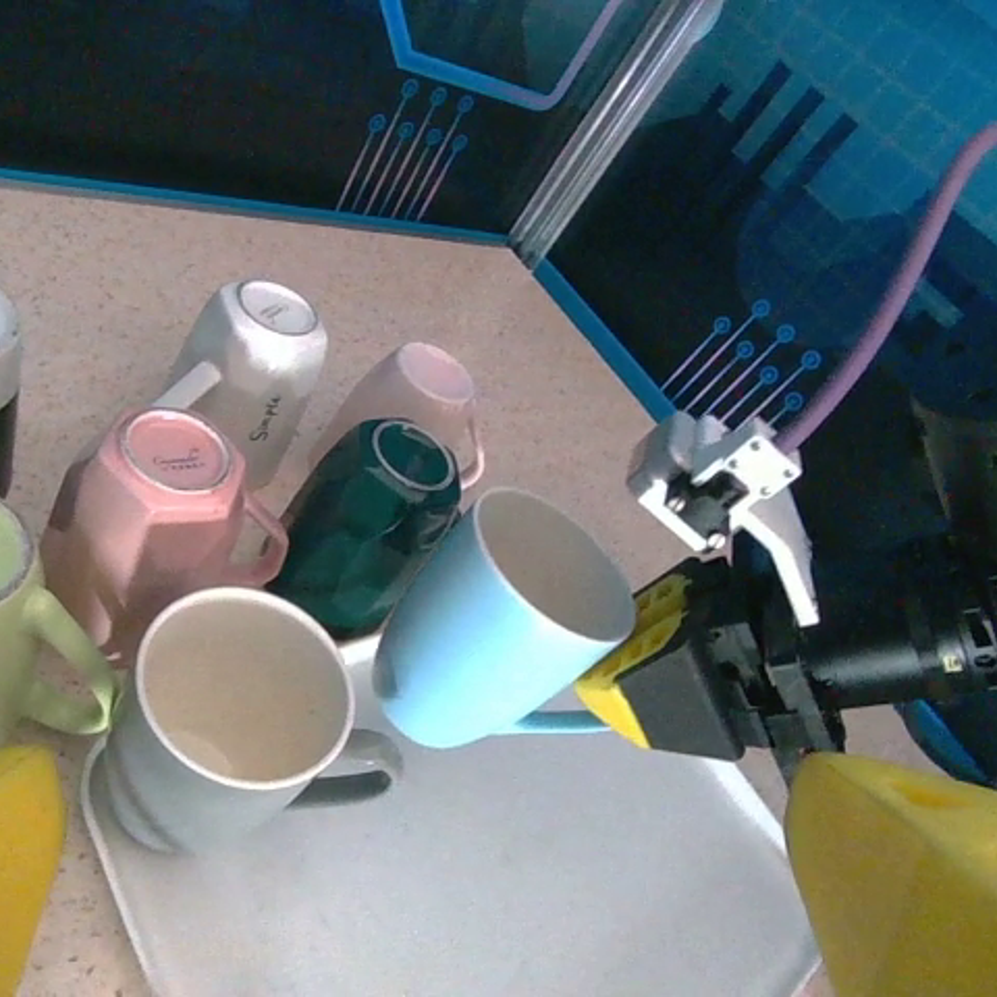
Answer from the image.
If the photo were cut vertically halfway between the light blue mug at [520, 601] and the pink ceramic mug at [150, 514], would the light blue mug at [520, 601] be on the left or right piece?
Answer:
right
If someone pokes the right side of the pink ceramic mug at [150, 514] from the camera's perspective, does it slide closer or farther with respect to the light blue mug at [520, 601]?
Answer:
farther
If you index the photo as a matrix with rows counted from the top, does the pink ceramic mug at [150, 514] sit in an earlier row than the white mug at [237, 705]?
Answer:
yes
